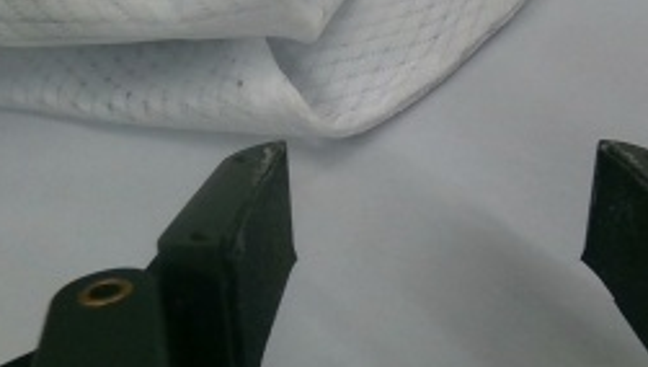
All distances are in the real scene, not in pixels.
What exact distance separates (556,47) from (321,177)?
7.6cm

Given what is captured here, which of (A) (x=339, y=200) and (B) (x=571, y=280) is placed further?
(A) (x=339, y=200)

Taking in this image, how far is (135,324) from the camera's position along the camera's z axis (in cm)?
6.6

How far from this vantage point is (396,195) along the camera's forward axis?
0.143m

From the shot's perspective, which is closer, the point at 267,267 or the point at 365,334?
the point at 267,267

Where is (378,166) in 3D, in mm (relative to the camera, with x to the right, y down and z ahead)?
(15, -4, 148)

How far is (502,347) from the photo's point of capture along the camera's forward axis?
11.9 cm

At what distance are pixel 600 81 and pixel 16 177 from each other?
0.542 feet

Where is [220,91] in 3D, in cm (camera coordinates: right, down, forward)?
(-2.7, -2.4, 15.4)

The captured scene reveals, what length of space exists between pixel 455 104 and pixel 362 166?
0.102 ft

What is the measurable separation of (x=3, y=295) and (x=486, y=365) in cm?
11.9

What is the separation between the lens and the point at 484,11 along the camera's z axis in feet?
0.523

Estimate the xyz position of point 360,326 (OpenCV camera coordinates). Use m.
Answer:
(0.009, 0.033, 0.129)

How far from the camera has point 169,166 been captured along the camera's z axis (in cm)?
16.3

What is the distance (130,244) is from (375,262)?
0.210 feet

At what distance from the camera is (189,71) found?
6.39 inches

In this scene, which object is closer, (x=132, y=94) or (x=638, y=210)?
(x=638, y=210)

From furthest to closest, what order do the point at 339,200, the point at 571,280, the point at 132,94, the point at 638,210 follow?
the point at 132,94
the point at 339,200
the point at 571,280
the point at 638,210

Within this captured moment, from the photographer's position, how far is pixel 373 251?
0.449ft

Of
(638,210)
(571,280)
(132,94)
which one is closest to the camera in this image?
(638,210)

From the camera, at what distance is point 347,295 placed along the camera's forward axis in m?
0.133

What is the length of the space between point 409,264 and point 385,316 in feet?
0.044

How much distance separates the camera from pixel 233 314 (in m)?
0.071
